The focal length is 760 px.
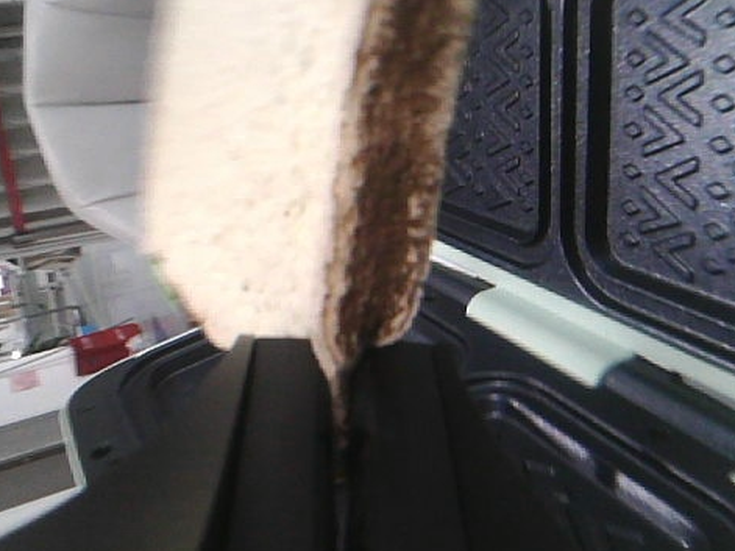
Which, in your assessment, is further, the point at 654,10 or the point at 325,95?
the point at 654,10

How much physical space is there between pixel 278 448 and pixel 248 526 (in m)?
0.012

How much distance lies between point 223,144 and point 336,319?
0.044 meters

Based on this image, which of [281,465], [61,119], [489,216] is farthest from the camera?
[61,119]

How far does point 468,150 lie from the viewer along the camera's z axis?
330 mm

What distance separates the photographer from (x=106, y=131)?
1095 mm

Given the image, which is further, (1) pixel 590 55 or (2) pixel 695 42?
(1) pixel 590 55

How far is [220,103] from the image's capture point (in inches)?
5.31

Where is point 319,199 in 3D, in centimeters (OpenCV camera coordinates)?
(-0.7, -1.2, 11.5)

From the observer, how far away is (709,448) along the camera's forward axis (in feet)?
0.770

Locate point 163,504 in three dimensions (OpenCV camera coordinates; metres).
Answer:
(-0.019, 0.021, 0.073)

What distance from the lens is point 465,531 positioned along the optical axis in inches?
3.05

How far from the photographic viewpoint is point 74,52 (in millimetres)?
1035

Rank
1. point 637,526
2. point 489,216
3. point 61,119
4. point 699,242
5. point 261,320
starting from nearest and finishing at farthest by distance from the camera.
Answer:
point 261,320
point 637,526
point 699,242
point 489,216
point 61,119

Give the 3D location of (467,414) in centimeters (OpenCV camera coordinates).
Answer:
(1.2, 1.7, 9.7)

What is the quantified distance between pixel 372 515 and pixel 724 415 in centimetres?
19.7

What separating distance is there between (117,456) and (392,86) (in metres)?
0.223

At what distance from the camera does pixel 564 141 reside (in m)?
0.279

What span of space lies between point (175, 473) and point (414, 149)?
5.4cm

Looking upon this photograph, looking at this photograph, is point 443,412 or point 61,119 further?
point 61,119

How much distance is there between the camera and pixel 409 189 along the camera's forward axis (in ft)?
0.358

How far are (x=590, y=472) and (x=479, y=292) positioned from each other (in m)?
0.107

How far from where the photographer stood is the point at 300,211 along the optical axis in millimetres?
120
